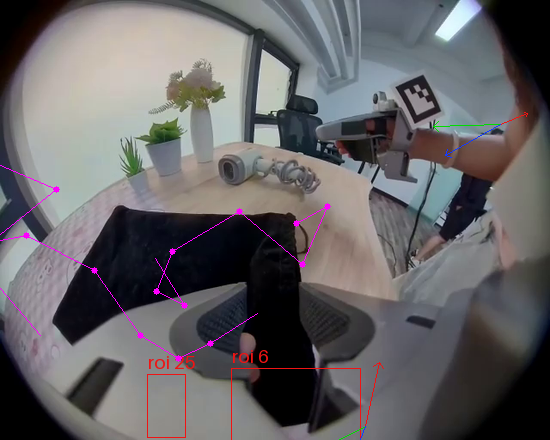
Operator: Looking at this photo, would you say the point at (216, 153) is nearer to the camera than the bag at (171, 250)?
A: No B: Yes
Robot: A
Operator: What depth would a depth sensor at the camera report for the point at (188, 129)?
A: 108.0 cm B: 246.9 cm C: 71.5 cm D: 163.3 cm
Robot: C
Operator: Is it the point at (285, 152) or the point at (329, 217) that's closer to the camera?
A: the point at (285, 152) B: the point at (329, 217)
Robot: B
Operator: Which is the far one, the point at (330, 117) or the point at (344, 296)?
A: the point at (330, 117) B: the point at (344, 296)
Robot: A
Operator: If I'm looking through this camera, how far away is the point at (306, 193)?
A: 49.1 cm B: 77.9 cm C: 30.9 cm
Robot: C
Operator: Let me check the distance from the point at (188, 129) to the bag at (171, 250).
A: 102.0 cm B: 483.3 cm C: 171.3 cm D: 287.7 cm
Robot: A
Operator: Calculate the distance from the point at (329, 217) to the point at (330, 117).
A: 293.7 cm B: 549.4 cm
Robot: A
